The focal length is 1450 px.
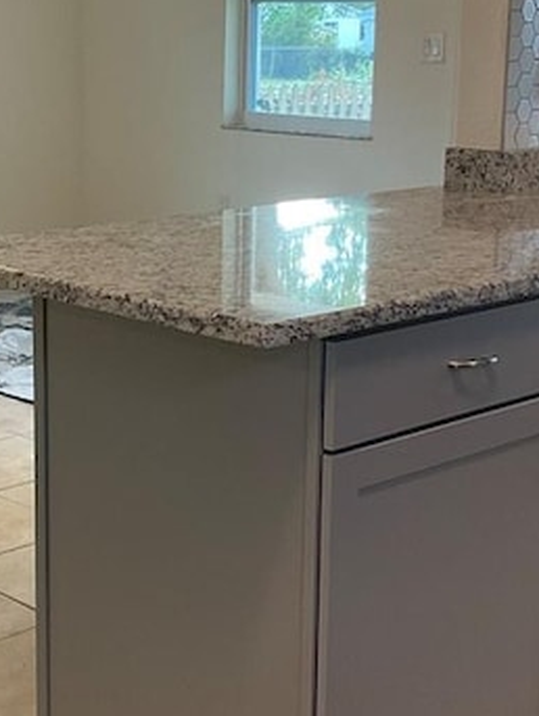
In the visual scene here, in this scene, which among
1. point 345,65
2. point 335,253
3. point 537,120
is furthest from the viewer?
point 345,65

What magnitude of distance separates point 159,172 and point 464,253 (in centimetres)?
505

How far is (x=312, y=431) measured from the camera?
1.91 m

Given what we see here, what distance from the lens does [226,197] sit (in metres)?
6.97

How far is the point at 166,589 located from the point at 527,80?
1646 mm

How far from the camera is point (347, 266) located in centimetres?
220

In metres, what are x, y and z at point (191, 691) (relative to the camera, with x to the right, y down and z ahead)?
(-0.12, 0.49, 2.16)

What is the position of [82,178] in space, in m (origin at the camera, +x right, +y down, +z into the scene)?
(-1.00, -0.97, 7.70)

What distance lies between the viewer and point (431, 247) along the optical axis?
7.87ft

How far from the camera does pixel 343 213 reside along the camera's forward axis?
2.78 m

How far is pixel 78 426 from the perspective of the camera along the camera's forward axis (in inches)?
88.0

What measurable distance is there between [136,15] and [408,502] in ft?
18.2

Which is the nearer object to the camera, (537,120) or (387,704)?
(387,704)

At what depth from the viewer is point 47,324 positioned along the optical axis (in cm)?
224

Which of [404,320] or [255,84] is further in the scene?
[255,84]

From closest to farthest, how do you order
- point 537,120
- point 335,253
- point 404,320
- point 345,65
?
point 404,320 → point 335,253 → point 537,120 → point 345,65

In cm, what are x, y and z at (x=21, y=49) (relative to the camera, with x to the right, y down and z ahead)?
(-127, -159, 730)

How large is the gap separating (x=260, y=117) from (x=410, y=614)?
4995 millimetres

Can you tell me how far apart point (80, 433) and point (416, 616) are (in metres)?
0.57

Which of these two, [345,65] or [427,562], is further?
[345,65]

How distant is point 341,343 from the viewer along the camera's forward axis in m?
1.89

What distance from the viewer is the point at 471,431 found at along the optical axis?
83.3 inches

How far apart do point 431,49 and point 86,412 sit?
4150 mm
